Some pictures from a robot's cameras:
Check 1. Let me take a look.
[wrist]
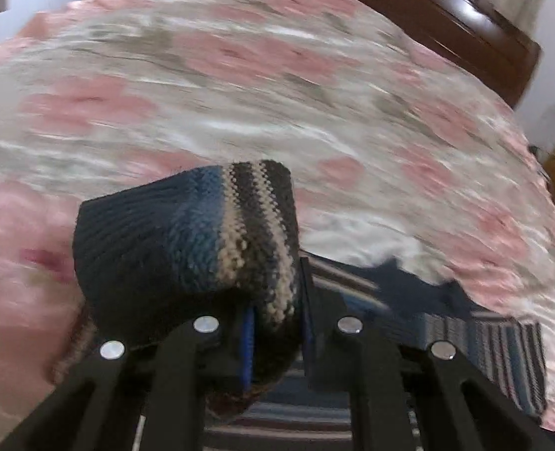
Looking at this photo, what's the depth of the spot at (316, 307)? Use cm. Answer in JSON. {"estimate_cm": 8.6}
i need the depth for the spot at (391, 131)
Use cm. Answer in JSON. {"estimate_cm": 59.5}
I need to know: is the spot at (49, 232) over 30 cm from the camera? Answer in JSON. {"estimate": false}
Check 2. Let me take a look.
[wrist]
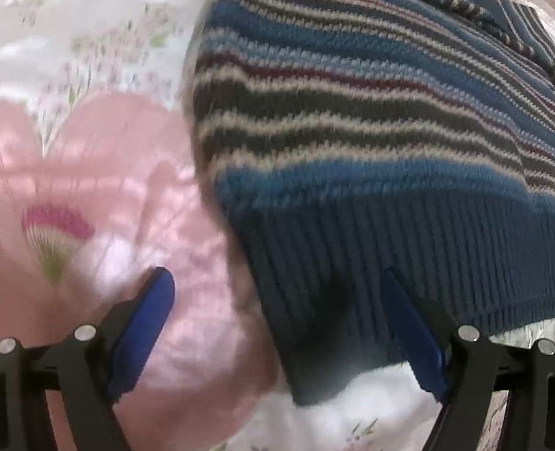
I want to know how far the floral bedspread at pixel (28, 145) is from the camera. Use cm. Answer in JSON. {"estimate_cm": 10.6}
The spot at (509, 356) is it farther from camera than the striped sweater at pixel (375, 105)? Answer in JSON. {"estimate": false}
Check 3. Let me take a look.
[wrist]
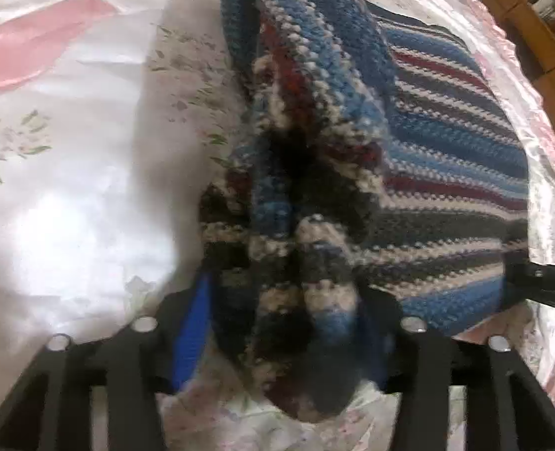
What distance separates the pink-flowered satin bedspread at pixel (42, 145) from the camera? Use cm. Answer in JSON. {"estimate_cm": 9.7}
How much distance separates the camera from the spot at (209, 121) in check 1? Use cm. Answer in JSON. {"estimate_cm": 38.3}
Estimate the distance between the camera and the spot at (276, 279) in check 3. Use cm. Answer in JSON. {"estimate_cm": 9.3}
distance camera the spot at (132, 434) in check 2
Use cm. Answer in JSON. {"estimate_cm": 9.6}
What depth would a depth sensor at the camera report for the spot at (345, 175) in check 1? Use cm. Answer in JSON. {"estimate_cm": 44.3}
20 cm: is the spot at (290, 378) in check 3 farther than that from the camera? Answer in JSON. {"estimate": false}
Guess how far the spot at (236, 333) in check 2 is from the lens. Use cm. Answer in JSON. {"estimate_cm": 12.0}
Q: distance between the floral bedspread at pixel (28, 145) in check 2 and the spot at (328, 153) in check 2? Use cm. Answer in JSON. {"estimate_cm": 14.9}
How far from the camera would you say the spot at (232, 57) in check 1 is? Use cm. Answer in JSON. {"estimate_cm": 51.3}
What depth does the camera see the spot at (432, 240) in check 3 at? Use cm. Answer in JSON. {"estimate_cm": 13.2}
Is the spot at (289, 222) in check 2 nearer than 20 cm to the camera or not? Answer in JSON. {"estimate": true}
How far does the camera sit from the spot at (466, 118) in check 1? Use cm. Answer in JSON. {"estimate_cm": 86.4}
